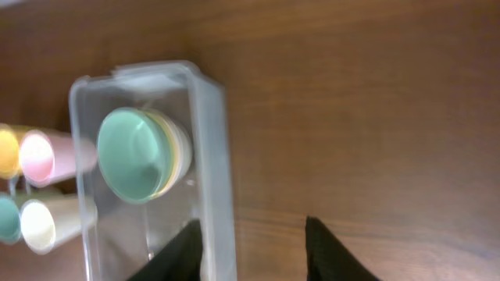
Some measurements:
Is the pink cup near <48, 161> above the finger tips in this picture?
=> yes
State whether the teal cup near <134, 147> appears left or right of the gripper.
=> left
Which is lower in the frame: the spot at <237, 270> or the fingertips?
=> the spot at <237, 270>
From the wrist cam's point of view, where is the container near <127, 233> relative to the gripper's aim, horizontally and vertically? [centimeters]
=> left by 19.3 centimeters; down by 23.2 centimeters
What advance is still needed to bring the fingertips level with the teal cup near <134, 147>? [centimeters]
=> approximately 27.2 centimeters
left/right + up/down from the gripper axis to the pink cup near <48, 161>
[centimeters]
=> left by 30.8 centimeters; down by 11.8 centimeters
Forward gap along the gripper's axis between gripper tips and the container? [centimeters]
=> approximately 22.9 centimeters
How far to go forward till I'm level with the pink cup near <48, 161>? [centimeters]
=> approximately 26.2 centimeters
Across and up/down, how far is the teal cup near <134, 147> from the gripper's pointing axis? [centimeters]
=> left by 17.4 centimeters; down by 10.0 centimeters
